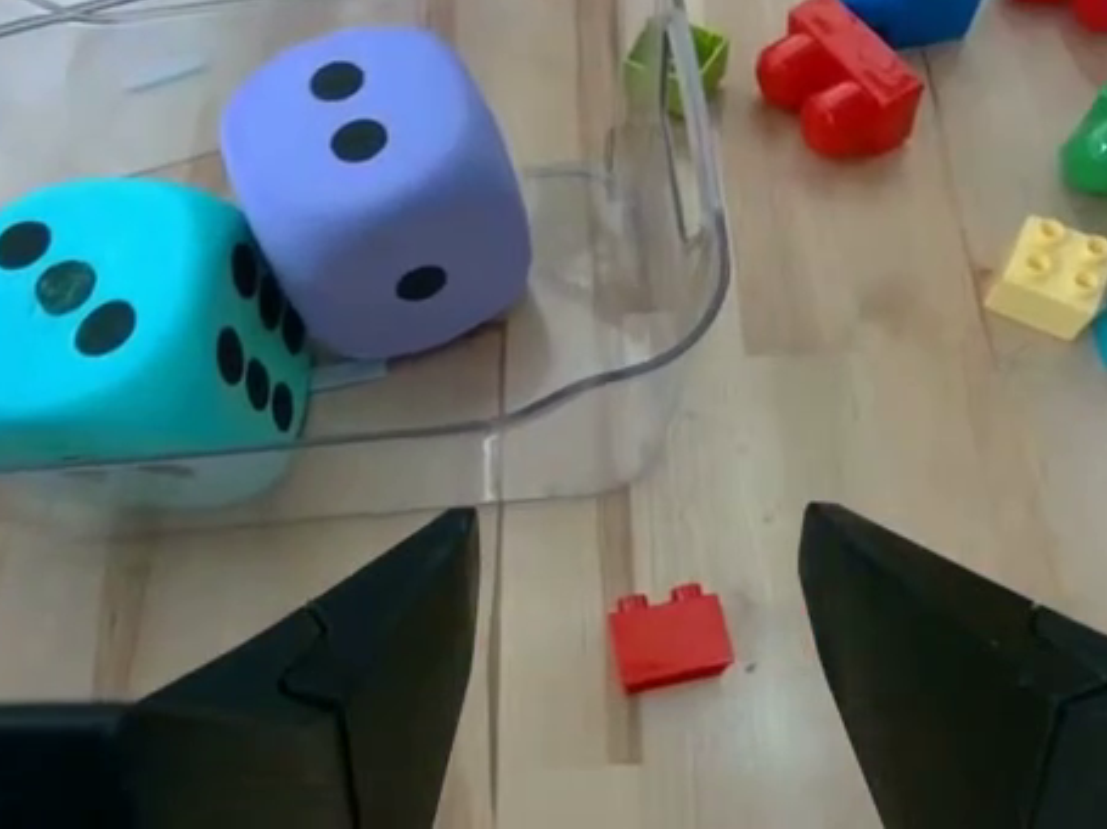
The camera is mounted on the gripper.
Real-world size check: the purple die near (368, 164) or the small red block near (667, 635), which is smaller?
small red block
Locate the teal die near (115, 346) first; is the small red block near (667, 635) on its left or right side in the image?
right
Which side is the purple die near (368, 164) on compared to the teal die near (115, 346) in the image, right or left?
right
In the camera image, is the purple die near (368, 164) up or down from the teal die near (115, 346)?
up
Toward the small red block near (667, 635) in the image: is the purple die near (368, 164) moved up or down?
down
